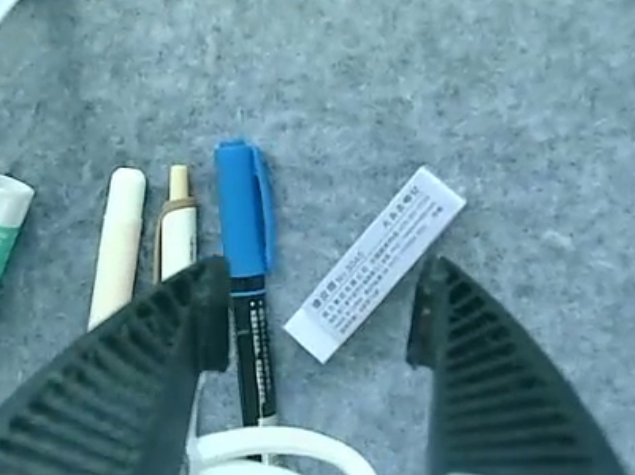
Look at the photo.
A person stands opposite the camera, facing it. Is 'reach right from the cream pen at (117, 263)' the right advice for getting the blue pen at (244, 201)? No.
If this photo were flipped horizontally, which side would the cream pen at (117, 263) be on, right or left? Right.
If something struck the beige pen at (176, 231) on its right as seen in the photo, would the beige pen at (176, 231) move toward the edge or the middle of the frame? The edge.
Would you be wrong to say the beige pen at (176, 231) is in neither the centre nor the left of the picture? Yes.
